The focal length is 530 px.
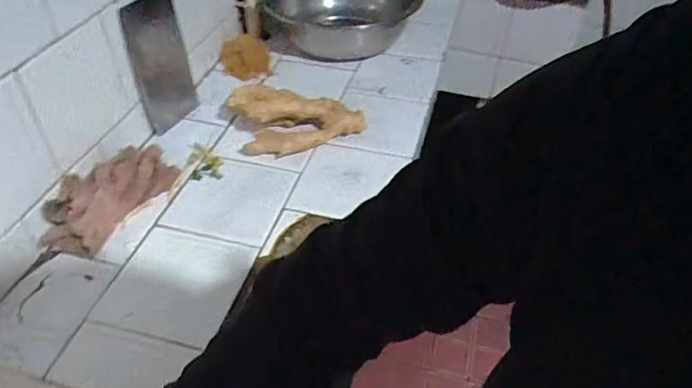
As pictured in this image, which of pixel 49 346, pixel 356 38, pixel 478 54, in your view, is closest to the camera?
pixel 49 346

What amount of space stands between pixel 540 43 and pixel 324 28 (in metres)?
0.535

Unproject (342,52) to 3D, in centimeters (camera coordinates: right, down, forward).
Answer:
(-0.6, -24.8, 93.6)

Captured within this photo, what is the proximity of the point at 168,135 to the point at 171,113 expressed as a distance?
0.178 ft

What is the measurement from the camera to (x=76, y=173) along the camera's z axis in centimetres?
67.4

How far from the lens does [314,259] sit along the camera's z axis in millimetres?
359

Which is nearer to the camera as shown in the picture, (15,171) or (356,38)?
(15,171)

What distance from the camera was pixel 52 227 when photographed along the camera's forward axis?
2.119ft

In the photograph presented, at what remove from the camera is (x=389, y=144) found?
80.6 centimetres

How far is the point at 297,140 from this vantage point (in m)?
0.795

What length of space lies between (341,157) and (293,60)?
0.293m

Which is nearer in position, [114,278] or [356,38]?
[114,278]

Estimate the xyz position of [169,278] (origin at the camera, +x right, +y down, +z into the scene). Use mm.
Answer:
(-214, 103, 647)

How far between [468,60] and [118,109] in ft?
2.290

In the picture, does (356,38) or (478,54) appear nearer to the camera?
(356,38)

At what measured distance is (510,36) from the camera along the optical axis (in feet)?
3.726

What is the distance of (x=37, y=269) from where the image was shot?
2.091 feet

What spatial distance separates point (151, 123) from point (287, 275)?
55.4 cm

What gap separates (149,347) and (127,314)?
0.176 ft

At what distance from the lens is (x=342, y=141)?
80.4 cm

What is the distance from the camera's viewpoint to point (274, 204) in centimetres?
73.0

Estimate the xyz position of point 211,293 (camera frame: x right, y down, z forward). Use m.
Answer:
(-0.161, 0.119, 0.637)

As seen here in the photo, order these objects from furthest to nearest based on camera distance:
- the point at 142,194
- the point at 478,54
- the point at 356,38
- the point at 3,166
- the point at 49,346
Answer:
the point at 478,54 → the point at 356,38 → the point at 142,194 → the point at 3,166 → the point at 49,346
